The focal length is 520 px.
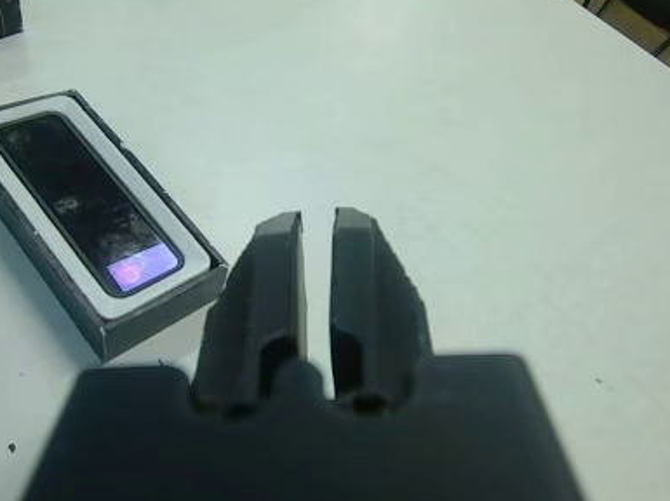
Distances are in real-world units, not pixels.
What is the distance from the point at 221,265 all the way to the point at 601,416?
0.563 ft

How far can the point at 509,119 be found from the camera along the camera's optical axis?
355 millimetres

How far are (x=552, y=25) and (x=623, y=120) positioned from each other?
0.450ft

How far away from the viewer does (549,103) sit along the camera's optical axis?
15.22 inches

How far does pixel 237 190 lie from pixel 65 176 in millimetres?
74

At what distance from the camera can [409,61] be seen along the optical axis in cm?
36.1

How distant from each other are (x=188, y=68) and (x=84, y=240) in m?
0.14

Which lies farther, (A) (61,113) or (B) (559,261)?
(B) (559,261)

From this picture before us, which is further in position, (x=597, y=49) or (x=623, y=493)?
(x=597, y=49)

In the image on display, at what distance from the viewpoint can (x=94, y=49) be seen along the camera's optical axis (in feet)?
0.85

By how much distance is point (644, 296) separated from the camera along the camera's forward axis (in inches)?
11.12

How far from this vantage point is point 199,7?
31.7cm

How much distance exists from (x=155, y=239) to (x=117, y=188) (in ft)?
0.09

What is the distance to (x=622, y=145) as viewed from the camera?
381 millimetres

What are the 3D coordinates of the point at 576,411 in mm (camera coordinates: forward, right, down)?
(221, 101, 67)

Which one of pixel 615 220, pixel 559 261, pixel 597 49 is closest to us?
pixel 559 261

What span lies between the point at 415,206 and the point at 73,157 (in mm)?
160

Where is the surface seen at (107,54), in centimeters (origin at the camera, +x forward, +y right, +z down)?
(26.1, -11.8, -10.1)

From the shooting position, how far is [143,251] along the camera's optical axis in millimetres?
174

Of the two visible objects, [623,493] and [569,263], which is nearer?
[623,493]

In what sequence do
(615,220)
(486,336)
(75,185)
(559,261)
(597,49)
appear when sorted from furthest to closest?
(597,49) → (615,220) → (559,261) → (486,336) → (75,185)

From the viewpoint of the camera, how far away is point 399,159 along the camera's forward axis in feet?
0.95

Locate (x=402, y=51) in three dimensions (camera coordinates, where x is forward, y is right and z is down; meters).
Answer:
(0.365, 0.048, -0.141)
